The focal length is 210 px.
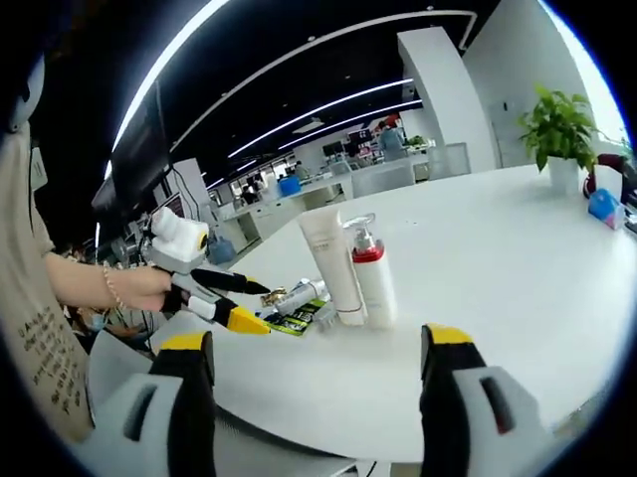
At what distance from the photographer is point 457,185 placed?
769 mm

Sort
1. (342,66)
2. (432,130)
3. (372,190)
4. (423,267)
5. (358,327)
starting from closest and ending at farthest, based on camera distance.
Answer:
(358,327)
(423,267)
(372,190)
(432,130)
(342,66)

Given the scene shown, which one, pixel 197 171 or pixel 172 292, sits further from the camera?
pixel 197 171

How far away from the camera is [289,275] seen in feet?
1.846

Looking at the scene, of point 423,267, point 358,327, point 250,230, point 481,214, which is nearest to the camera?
point 358,327

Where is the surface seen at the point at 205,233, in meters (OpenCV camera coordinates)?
(-0.148, -0.007, 0.252)

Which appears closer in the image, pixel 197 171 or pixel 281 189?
pixel 281 189

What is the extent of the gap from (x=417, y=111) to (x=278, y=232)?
226.73 inches

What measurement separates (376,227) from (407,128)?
5.646 metres

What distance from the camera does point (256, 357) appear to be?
300 mm

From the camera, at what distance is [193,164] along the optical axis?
4055mm

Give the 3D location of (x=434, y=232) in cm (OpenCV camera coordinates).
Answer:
(30.3, -1.6, 47.7)

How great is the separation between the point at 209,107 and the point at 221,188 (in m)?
2.930

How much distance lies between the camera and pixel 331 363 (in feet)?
0.814

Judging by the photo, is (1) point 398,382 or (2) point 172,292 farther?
(2) point 172,292

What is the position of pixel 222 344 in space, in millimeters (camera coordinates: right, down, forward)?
(-191, 216, 355)

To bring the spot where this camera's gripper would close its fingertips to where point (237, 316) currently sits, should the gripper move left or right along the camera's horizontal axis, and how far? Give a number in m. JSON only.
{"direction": "left", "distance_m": 0.093}

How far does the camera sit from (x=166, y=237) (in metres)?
0.204

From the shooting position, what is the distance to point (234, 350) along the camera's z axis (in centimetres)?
33.1

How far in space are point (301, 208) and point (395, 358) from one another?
2.913 m

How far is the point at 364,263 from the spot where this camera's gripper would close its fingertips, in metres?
0.124

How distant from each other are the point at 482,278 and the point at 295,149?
5.808 m

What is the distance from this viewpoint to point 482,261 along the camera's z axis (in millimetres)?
298

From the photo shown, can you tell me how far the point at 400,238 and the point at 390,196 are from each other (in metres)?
0.503

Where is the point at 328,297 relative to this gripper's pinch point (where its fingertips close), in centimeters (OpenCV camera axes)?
(1.4, 6.2, 27.4)

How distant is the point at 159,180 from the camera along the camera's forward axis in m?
0.545

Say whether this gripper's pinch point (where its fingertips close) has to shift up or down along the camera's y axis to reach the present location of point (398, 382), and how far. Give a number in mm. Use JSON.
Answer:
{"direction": "down", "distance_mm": 109}
